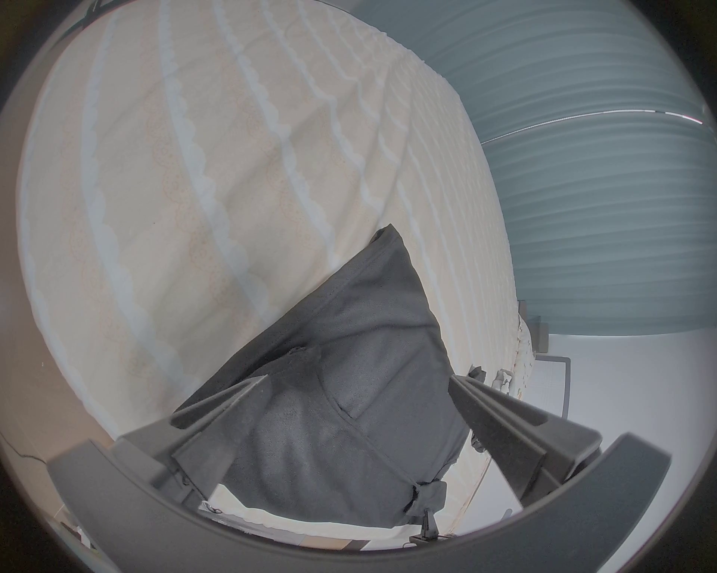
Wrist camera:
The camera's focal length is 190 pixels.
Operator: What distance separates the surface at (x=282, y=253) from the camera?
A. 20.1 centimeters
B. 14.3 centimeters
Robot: B
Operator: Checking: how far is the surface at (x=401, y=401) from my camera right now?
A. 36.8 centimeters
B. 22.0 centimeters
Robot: B
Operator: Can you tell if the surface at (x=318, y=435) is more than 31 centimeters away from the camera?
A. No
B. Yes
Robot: A
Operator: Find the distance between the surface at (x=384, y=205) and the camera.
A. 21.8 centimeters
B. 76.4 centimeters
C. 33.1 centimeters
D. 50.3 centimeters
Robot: A
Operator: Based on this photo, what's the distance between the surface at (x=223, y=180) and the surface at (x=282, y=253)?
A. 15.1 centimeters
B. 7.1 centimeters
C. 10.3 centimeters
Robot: B
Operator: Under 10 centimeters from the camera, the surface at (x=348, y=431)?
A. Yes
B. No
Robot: B
